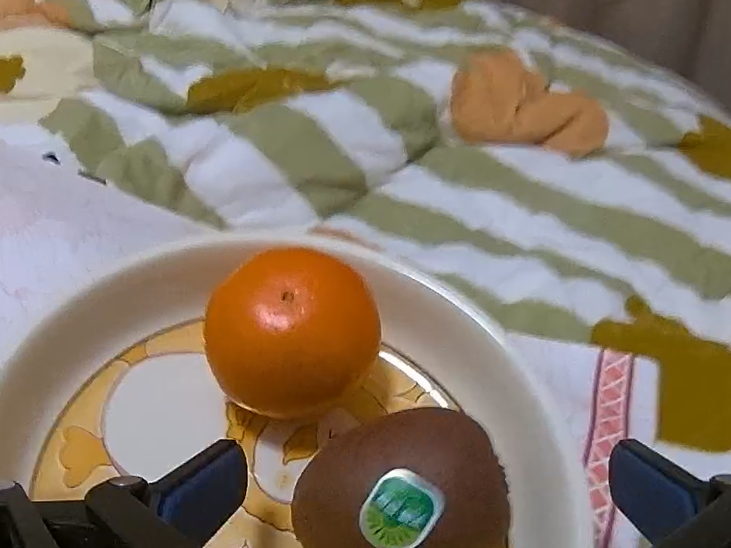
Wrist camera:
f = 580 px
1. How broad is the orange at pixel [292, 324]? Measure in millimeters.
58 mm.
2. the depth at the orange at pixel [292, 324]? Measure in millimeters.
174 mm.
